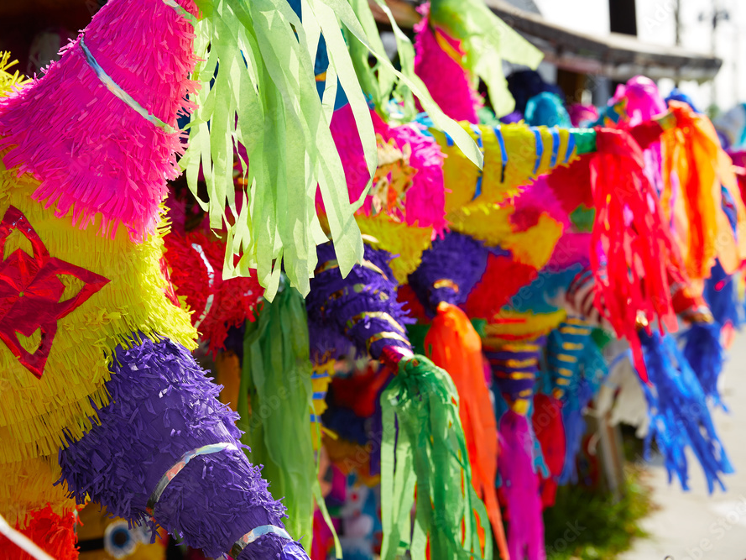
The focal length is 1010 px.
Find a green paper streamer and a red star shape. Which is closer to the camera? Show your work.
Green paper streamer: at (281, 406), depth ≈ 130.7 cm
Red star shape: at (22, 293), depth ≈ 101.6 cm
Depths: 101.6 < 130.7
Answer: red star shape
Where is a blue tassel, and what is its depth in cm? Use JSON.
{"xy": [680, 413], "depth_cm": 183.2}
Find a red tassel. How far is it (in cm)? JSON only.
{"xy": [629, 239], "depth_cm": 148.7}
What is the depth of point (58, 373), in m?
1.025
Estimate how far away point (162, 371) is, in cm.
103.5
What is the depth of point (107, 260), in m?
1.046
